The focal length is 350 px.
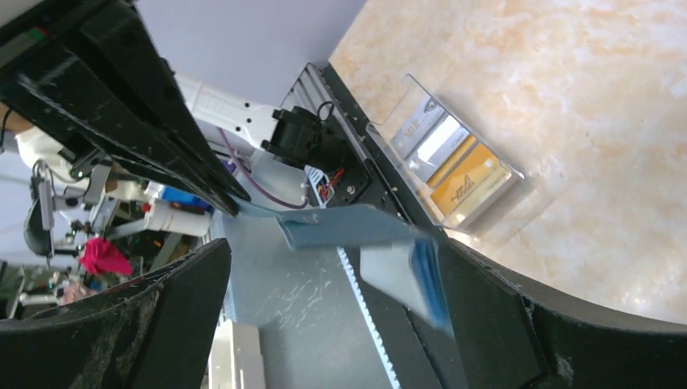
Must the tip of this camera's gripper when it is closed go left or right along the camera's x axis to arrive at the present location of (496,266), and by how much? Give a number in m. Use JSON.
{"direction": "right", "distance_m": 0.052}

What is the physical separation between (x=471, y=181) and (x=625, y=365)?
1.154 feet

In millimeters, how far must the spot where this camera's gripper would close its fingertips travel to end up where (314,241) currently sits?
54

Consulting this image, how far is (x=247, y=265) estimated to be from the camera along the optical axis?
0.779 metres

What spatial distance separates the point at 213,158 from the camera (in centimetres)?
20.2

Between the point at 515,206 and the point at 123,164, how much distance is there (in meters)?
0.357

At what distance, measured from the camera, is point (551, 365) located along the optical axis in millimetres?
71

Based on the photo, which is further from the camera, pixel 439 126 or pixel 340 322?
pixel 340 322

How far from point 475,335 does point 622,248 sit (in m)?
0.270

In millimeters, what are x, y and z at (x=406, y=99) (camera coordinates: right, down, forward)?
(96, -150, 539)

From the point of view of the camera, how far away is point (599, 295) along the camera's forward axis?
0.981ft

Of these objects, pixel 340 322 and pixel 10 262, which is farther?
pixel 10 262

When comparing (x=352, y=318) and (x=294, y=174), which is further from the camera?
(x=294, y=174)

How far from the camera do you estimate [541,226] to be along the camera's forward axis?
13.71 inches

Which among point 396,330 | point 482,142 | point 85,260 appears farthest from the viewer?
point 85,260

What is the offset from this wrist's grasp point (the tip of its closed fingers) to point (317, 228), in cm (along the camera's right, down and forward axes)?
(-1.2, -0.1, 6.7)

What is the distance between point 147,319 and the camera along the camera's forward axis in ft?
0.273

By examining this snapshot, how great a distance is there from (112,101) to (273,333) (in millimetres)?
562

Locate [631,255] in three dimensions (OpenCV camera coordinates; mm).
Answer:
(241, 49, 290)

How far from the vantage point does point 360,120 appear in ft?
2.076

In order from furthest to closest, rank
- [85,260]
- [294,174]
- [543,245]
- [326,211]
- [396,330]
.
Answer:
[85,260] > [294,174] > [396,330] > [543,245] > [326,211]

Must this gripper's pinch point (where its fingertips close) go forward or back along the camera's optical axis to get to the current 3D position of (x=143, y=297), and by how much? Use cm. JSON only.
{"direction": "back", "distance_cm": 6.5}

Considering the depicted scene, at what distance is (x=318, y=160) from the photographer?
0.577m

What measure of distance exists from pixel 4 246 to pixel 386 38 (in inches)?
127.62

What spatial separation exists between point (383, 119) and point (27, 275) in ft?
11.776

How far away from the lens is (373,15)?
2.179 ft

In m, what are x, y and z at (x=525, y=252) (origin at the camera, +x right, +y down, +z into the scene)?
(0.184, 0.056, 0.354)
